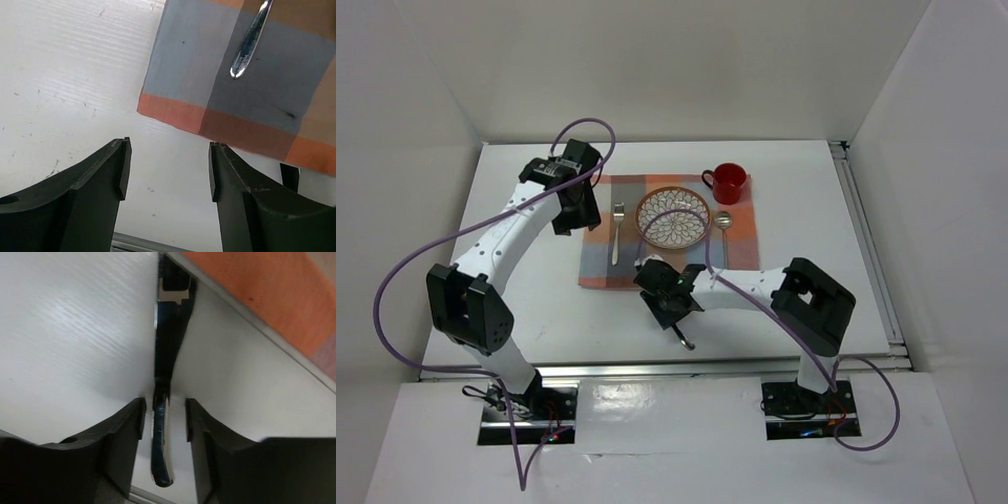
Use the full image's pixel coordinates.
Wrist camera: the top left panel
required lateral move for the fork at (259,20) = right
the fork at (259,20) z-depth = 28.2 centimeters
